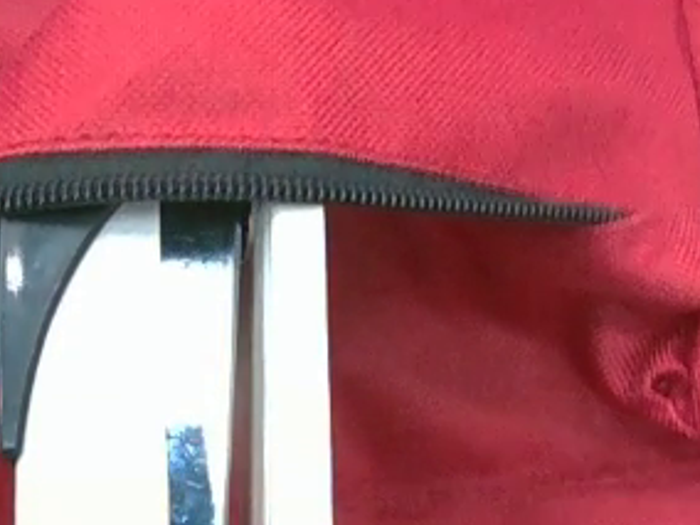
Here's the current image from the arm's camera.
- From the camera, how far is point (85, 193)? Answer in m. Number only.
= 0.138
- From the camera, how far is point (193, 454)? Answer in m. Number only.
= 0.138
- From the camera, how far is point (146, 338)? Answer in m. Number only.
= 0.141
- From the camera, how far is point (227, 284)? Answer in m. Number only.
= 0.147
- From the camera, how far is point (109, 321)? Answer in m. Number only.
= 0.140
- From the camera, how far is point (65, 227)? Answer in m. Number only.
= 0.142
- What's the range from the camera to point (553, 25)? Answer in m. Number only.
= 0.198
